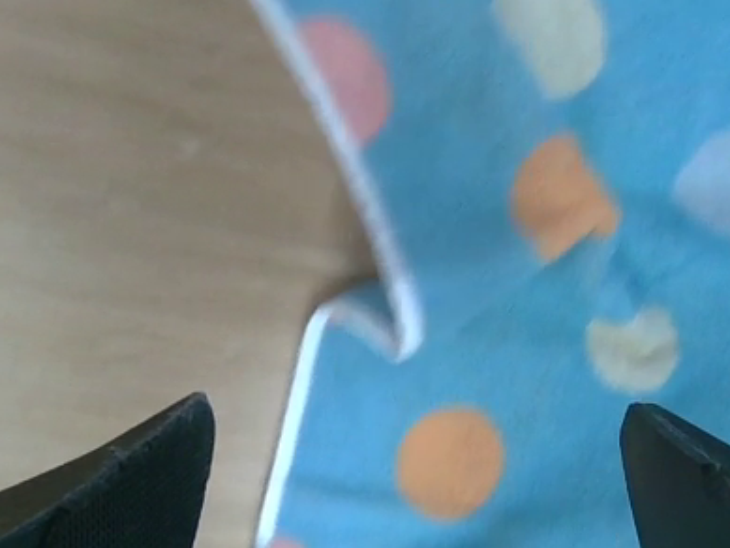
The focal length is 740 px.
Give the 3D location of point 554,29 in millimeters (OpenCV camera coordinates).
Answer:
(69, -88, 267)

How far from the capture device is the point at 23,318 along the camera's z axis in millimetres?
259

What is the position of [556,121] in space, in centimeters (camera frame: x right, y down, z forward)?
(7.1, -5.7, 27.1)

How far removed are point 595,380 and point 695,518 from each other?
0.624 feet

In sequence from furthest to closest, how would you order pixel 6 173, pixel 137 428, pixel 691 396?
1. pixel 691 396
2. pixel 6 173
3. pixel 137 428

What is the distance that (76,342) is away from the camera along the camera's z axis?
263 mm

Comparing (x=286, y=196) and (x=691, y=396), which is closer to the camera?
(x=286, y=196)

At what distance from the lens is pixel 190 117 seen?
256 millimetres

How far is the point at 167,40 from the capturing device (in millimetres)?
252

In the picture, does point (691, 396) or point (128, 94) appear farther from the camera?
point (691, 396)

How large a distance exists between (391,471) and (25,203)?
0.159 metres

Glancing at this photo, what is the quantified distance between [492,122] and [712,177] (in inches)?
3.66

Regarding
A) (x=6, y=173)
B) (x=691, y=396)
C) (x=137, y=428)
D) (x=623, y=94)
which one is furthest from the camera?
(x=691, y=396)

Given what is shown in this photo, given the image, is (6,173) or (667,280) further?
(667,280)

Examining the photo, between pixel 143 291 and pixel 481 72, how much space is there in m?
0.141

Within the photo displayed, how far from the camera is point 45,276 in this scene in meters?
0.258

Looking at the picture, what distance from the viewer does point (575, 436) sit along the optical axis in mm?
290

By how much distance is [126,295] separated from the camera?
0.860 ft

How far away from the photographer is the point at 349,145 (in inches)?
10.39

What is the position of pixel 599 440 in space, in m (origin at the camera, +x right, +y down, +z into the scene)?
(0.097, 0.068, 0.292)

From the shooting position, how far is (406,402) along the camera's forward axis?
280 millimetres

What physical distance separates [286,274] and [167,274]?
4.0 cm

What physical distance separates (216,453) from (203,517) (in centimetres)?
2.6
